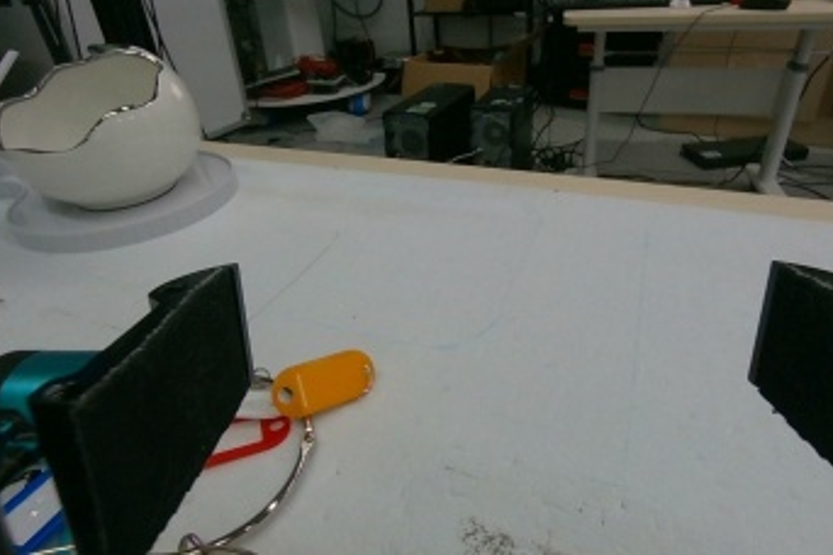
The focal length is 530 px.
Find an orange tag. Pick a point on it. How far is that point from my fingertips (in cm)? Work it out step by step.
Where the fingertips would meet: at (485, 292), depth ≈ 11.2 cm
Orange tag: at (322, 383), depth ≈ 22.7 cm
Forward = object depth - fingertip depth = 22.7 - 11.2 = 11.5 cm
Right of the fingertips ≈ -6.1 cm
Down from the fingertips ≈ 4.6 cm
Straight-line distance = √(forward² + right² + down²) = √(11.5² + (-6.1)² + 4.6²) = 13.8 cm
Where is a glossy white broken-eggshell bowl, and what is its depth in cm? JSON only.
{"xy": [101, 135], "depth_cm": 34.7}
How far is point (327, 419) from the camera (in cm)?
23.0
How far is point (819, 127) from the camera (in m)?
2.159
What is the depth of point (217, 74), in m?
2.346
